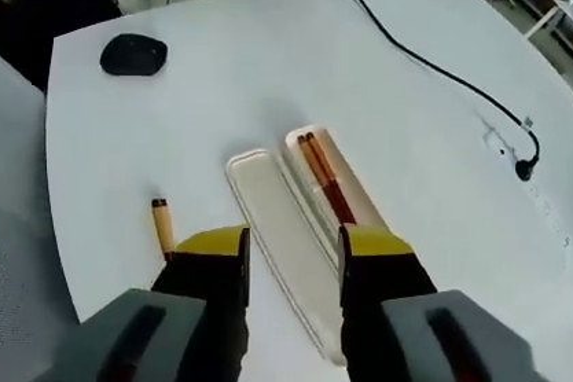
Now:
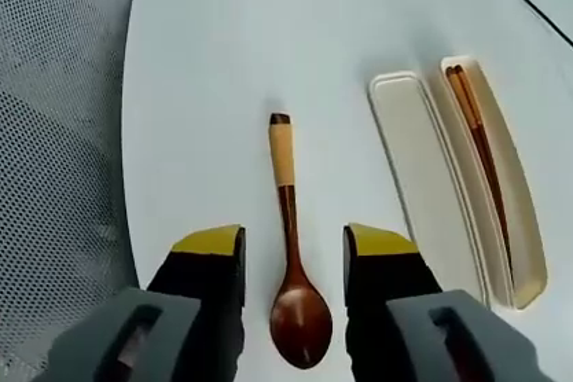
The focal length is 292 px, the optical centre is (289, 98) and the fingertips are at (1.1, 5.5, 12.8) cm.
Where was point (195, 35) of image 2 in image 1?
[93, 138]
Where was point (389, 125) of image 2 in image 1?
[246, 196]
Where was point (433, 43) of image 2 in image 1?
[286, 116]
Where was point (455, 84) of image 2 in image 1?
[306, 150]
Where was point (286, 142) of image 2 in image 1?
[165, 219]
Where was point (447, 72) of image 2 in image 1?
[298, 141]
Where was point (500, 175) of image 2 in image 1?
[361, 221]
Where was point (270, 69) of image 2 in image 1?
[148, 162]
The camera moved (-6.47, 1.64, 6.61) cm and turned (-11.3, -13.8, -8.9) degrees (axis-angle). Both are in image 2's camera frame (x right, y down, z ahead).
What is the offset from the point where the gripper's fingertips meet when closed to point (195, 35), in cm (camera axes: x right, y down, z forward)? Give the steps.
In image 1: (93, 138)
Lens distortion: too large to triangulate
Estimated depth ≈ 25.9 cm
Right of the camera ≈ -8.7 cm
Down from the camera ≈ -6.0 cm
From the fingertips = (right, down, depth) − fingertips = (-8.7, -6.0, 25.9) − (1.1, 5.5, 12.8) = (-9.8, -11.5, 13.1) cm
If I closed now, would that point be between the fingertips? no
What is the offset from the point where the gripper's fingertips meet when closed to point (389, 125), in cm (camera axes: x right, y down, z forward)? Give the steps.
In image 1: (246, 196)
Lens distortion: too large to triangulate
Estimated depth ≈ 22.5 cm
Right of the camera ≈ 8.1 cm
Down from the camera ≈ 2.2 cm
From the fingertips = (right, down, depth) − fingertips = (8.1, 2.2, 22.5) − (1.1, 5.5, 12.8) = (7.0, -3.3, 9.7) cm
If I closed now, would that point be between the fingertips? no
